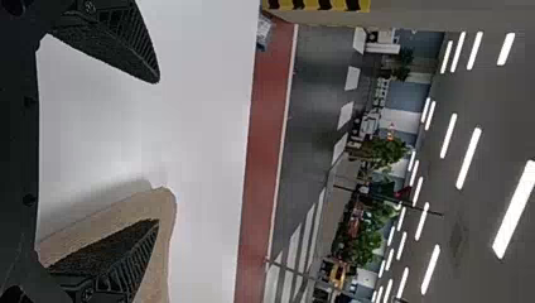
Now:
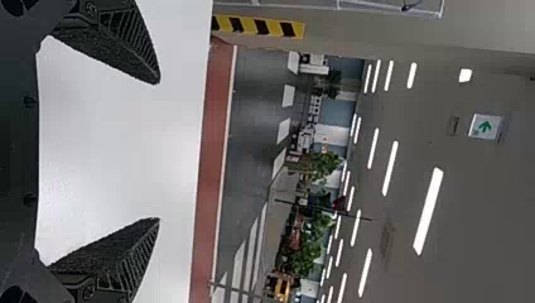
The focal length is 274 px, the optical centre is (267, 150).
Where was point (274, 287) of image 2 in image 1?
[329, 271]
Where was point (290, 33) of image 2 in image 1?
[355, 6]
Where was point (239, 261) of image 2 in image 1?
[294, 243]
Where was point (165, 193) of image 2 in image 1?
[212, 164]
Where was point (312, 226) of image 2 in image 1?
[372, 215]
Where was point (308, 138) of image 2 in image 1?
[372, 123]
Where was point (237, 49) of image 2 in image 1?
[298, 29]
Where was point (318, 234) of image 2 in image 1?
[379, 224]
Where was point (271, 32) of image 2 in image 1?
[334, 6]
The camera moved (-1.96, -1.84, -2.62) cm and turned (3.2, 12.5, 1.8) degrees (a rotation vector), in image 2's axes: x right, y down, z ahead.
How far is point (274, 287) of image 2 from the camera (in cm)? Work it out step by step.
In image 1: (329, 271)
Lens distortion: small
With the camera's turn undone = (329, 271) rotated by (-3.2, -12.5, -1.8) degrees = (273, 285)
Disparity in y = 285 - 287 = -2 px, too small to triangulate
Depth by eye: about 782.0 cm
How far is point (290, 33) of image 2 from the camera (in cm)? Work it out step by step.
In image 1: (355, 6)
Lens distortion: small
With the camera's turn undone = (355, 6) rotated by (-3.2, -12.5, -1.8) degrees = (287, 29)
Disparity in y = 29 - 33 = -4 px, too small to triangulate
Depth by eye: about 190.9 cm
